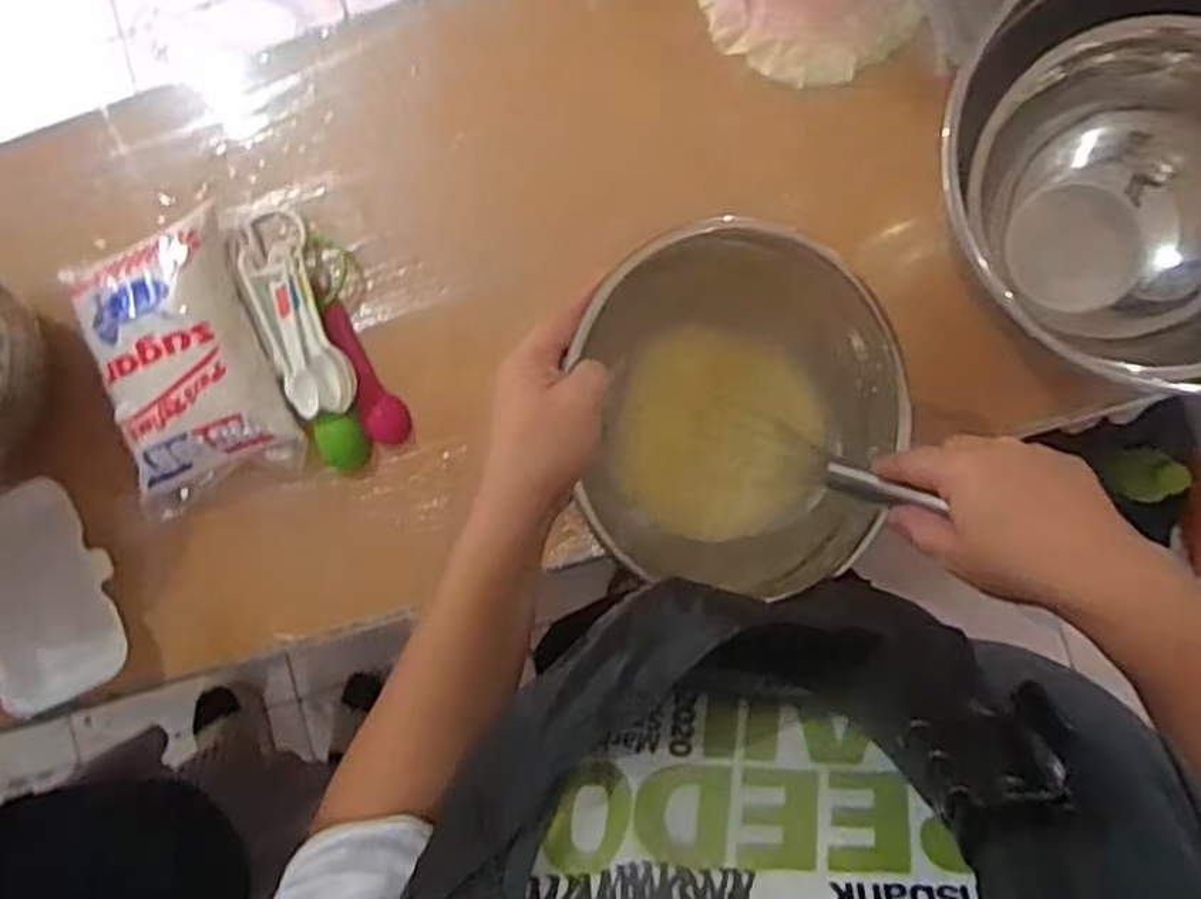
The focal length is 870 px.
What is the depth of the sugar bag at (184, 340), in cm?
66.1
